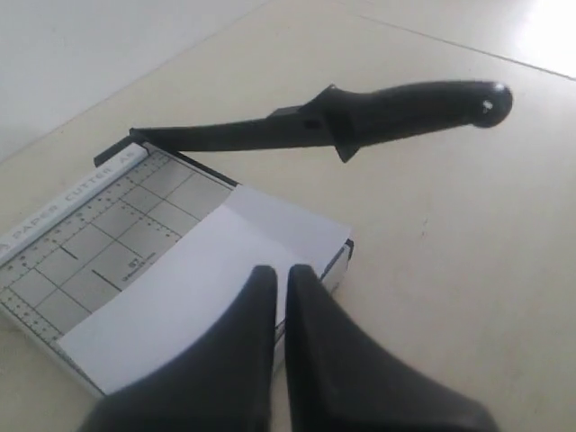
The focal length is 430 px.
Of pixel (146, 151) and pixel (45, 312), which sits deeper in the scene?
pixel (146, 151)
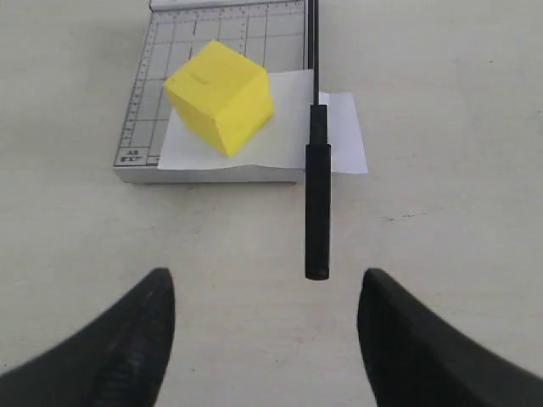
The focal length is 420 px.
Of pixel (361, 118) and pixel (204, 318), which sits deeper in the scene?
pixel (361, 118)
